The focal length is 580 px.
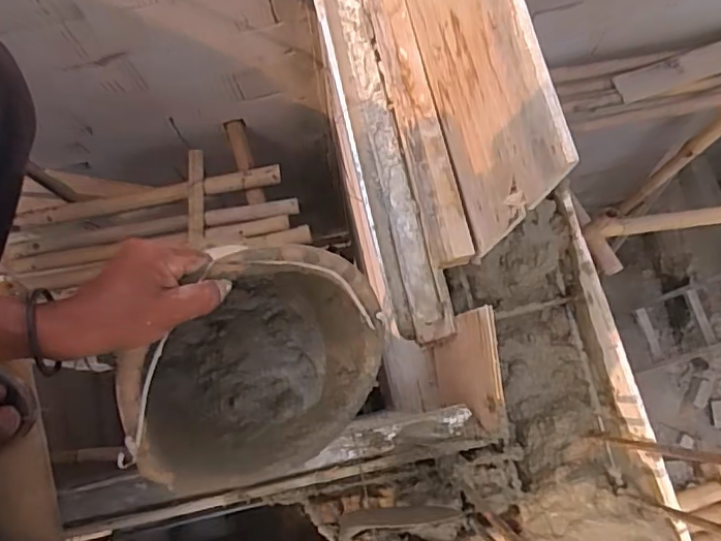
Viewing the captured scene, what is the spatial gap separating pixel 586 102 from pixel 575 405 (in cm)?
206.3

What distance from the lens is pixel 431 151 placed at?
633 mm

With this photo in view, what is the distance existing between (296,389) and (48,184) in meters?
2.379

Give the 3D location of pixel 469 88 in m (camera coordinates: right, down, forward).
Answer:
(0.097, -0.163, 0.517)

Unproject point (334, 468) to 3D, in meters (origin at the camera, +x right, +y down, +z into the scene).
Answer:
(-0.028, 0.213, 0.624)

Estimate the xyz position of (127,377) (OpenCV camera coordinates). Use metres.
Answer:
(-0.185, 0.085, 0.461)

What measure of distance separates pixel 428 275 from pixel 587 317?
0.199m

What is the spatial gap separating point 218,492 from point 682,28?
103.25 inches

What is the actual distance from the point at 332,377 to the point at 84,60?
1686mm

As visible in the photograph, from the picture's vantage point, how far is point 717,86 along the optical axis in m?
2.395

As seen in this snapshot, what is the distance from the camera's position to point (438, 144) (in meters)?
0.630

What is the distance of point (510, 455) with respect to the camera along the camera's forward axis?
0.635 metres

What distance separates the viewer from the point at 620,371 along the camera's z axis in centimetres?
64.4

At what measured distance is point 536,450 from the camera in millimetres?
666

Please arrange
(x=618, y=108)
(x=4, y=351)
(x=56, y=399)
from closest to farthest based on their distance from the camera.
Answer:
1. (x=4, y=351)
2. (x=56, y=399)
3. (x=618, y=108)

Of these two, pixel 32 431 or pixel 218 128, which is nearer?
pixel 32 431

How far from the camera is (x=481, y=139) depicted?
1.729 ft

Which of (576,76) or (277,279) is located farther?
(576,76)

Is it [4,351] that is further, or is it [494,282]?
[494,282]

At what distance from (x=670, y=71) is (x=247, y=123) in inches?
69.45

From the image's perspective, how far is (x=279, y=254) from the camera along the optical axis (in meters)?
0.469

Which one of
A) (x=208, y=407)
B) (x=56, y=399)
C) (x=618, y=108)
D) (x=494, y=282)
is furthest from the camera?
(x=618, y=108)

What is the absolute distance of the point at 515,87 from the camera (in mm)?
416
